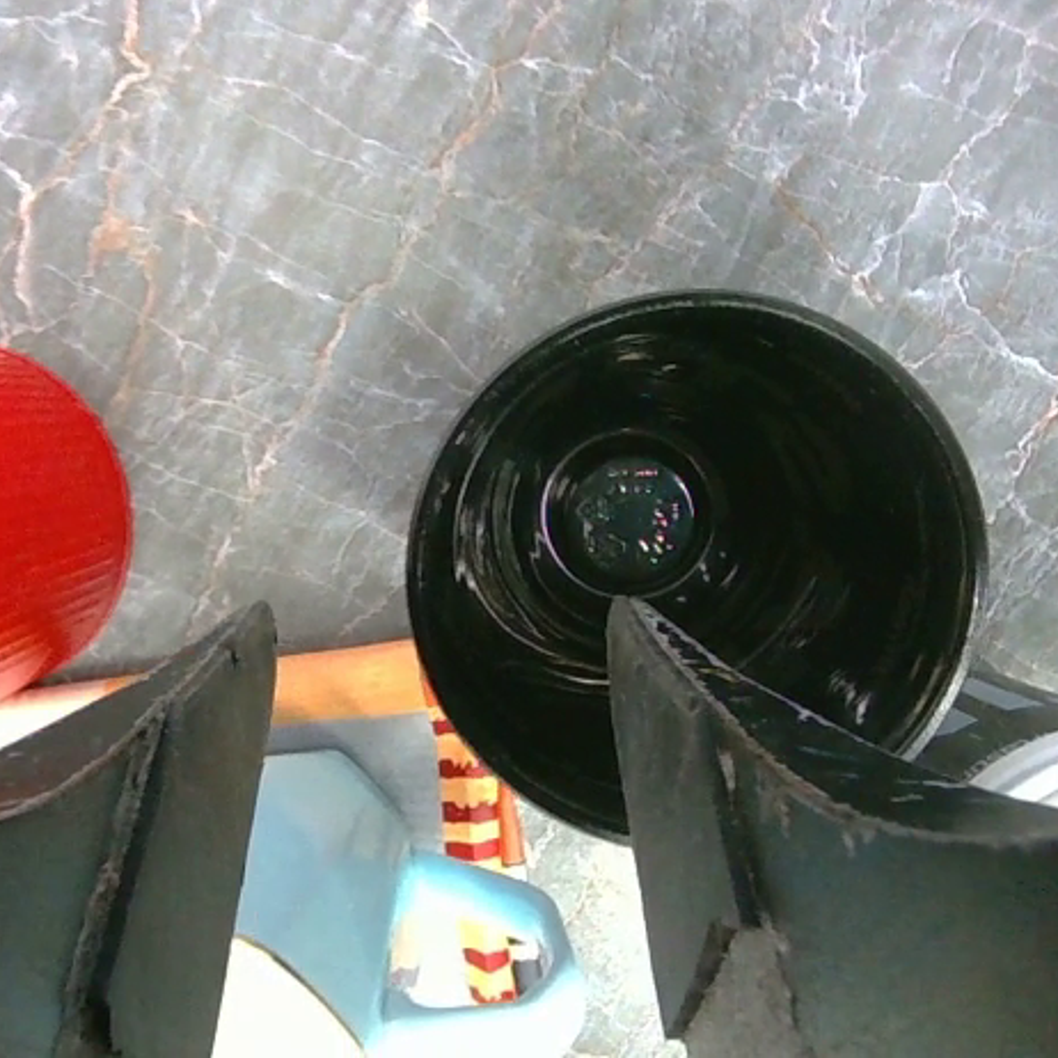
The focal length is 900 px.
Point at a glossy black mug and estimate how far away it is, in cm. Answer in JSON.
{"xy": [715, 456], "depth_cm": 21.0}
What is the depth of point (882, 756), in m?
0.084
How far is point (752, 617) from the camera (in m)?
0.193
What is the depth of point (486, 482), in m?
0.170
